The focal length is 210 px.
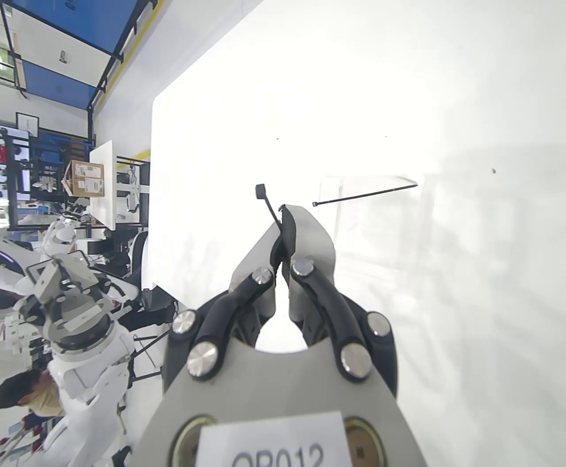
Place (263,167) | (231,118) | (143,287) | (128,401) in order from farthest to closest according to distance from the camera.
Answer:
1. (128,401)
2. (143,287)
3. (231,118)
4. (263,167)

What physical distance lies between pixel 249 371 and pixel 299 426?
1.7cm

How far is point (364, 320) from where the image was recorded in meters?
0.070

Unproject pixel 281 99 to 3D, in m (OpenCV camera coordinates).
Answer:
(-0.006, -0.182, 0.297)

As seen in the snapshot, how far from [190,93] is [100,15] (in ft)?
10.402

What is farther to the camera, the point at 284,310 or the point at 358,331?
the point at 284,310

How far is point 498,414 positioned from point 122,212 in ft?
9.657

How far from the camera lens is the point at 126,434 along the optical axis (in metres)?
3.193

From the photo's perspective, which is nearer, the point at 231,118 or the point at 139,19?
the point at 231,118

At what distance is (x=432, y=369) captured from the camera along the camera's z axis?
18.4 centimetres

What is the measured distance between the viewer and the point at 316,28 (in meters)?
0.258

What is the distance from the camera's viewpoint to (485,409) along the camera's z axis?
0.161 metres

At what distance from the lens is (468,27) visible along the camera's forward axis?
0.552 feet

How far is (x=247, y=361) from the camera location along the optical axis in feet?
0.189

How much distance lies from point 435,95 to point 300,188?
16.5 cm

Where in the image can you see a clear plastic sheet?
(376, 221)

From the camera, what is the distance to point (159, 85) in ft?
6.594

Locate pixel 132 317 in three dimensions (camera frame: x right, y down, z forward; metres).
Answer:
(-1.304, 0.809, 1.676)
